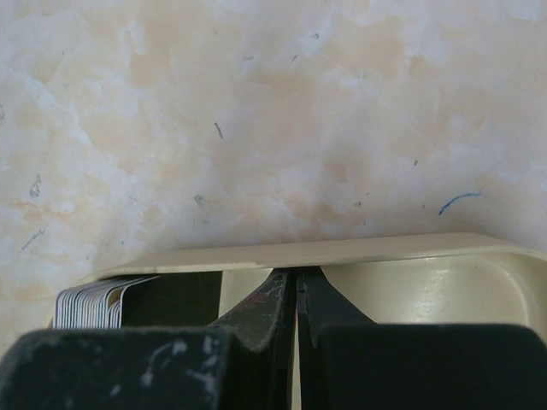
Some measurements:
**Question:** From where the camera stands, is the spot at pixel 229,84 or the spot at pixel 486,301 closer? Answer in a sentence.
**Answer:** Comparing the spot at pixel 229,84 and the spot at pixel 486,301, the smaller distance from the camera belongs to the spot at pixel 486,301.

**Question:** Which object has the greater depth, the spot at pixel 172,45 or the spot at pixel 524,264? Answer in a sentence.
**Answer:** Comparing the spot at pixel 524,264 and the spot at pixel 172,45, the more distant object is the spot at pixel 172,45.

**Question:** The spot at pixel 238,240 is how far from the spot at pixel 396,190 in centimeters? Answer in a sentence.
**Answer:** The 3D distance between the spot at pixel 396,190 and the spot at pixel 238,240 comes to 7.0 centimeters.

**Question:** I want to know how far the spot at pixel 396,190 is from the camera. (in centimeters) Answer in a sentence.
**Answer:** The camera depth at the spot at pixel 396,190 is 14.8 centimeters.

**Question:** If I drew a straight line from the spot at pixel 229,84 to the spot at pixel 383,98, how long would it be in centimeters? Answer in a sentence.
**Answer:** Going straight from the spot at pixel 229,84 to the spot at pixel 383,98 covers 6.5 centimeters.

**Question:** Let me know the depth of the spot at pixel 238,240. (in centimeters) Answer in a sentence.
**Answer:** The range from the camera to the spot at pixel 238,240 is 16.2 centimeters.

